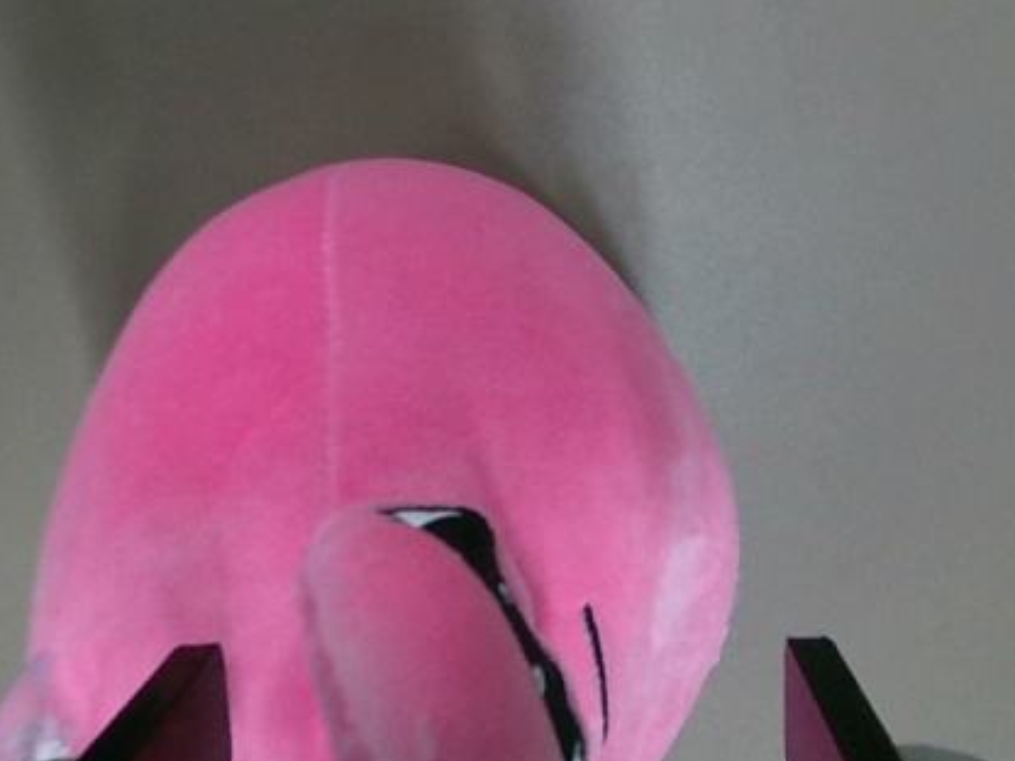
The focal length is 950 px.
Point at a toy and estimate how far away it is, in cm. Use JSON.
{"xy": [398, 457], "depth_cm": 17.2}
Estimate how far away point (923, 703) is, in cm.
32.2
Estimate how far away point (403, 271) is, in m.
0.192
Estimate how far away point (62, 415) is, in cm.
27.6
